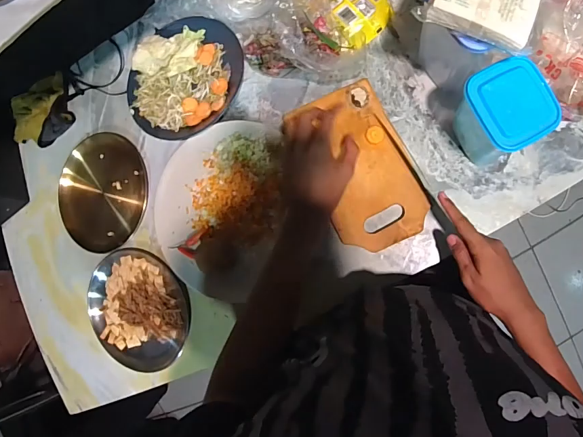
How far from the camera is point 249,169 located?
1.907 ft

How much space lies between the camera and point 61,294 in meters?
0.685

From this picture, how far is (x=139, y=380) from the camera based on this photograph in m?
0.639

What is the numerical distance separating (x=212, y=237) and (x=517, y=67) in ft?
1.517

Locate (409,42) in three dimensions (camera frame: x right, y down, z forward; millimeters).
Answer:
(172, -267, 575)

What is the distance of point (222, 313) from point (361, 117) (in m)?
0.352

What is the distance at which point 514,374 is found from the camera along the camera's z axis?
0.270 meters

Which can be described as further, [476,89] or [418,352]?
[476,89]

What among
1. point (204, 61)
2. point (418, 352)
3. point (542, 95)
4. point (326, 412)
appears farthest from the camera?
point (204, 61)

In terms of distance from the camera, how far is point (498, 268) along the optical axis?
43.7 centimetres

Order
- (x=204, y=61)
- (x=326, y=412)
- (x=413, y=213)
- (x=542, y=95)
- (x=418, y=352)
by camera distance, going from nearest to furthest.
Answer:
(x=326, y=412)
(x=418, y=352)
(x=542, y=95)
(x=413, y=213)
(x=204, y=61)

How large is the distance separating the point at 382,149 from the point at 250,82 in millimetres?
230

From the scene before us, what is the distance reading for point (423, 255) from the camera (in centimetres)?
56.9

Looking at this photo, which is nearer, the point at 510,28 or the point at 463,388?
the point at 463,388

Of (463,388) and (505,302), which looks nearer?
(463,388)

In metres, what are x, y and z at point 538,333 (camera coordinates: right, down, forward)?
(0.274, 0.139, 0.403)

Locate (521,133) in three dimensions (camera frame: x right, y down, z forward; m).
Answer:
(0.247, -0.090, 0.396)

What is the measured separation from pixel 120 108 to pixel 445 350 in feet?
2.062

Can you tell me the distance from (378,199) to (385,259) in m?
0.085

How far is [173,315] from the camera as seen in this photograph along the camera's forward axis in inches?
24.49

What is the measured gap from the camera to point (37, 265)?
2.329 feet

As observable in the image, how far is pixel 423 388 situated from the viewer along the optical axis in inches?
10.72

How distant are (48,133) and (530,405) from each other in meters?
0.844
